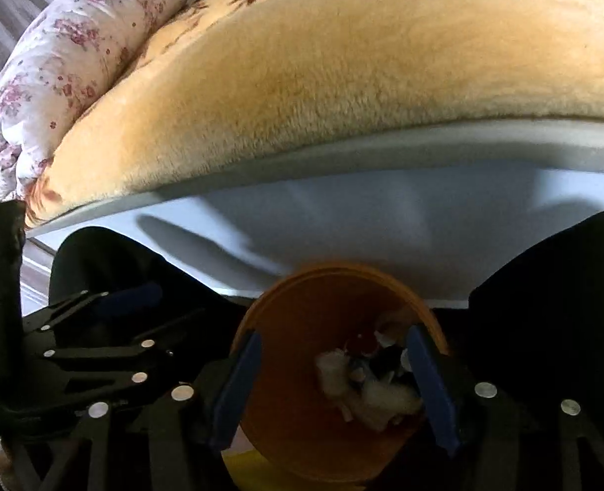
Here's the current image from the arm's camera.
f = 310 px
the spot at pixel column 351, row 349 distance from lens = 476 millimeters
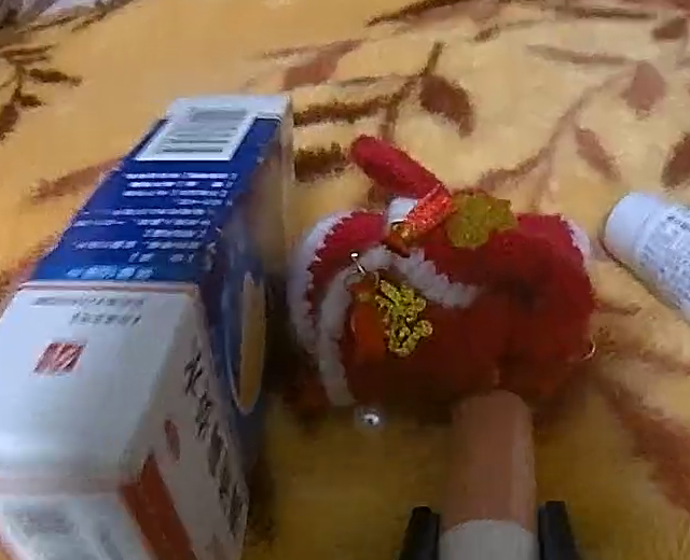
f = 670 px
the spot at pixel column 349, row 354 distance from lens = 129 millimeters
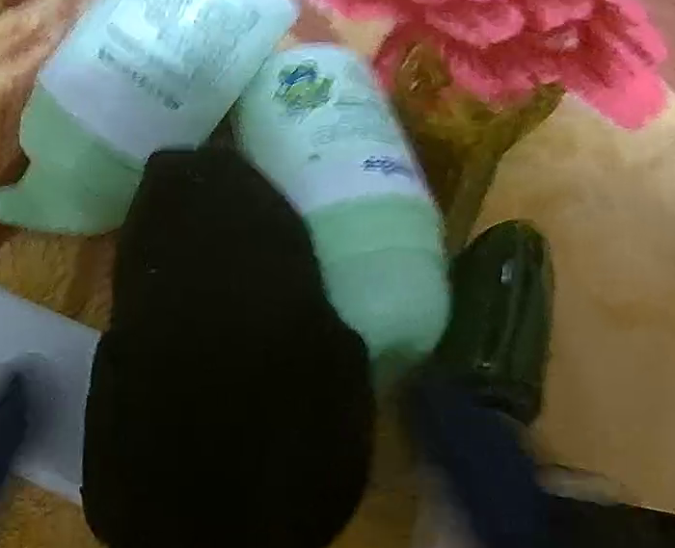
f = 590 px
the spot at pixel column 638, row 78 distance from lens = 256 millimeters
